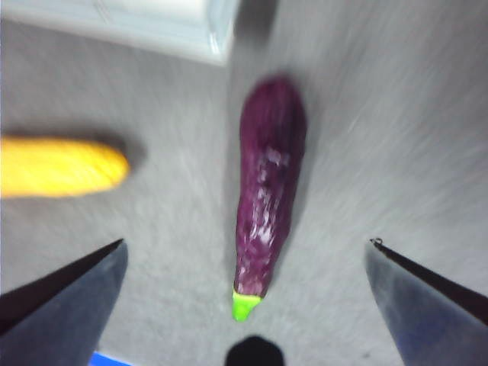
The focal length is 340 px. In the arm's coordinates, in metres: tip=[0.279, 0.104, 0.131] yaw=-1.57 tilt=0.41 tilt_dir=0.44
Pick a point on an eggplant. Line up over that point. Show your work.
Eggplant: pixel (273, 121)
Spot straight below the gripper: (273, 221)
Offset right in the image ≈ 0.000 m
Offset up in the image ≈ 0.064 m
Image right, in the arm's axes = (cos(yaw), sin(yaw)) = (cos(-1.57), sin(-1.57)) = (0.001, -1.000)
Image up, in the arm's axes = (-sin(yaw), cos(yaw)) = (1.000, 0.001)
Move = offset right × image right + offset up × image up = 0.000 × (0.001, -1.000) + 0.064 × (1.000, 0.001) = (0.064, 0.000) m
New position = tip + move = (0.279, 0.104) + (0.064, 0.000) = (0.343, 0.104) m
Length of the move = √(0.064² + 0.000²) = 0.064 m
Already lined up (within 0.02 m)? 0.064 ≥ 0.02, so no
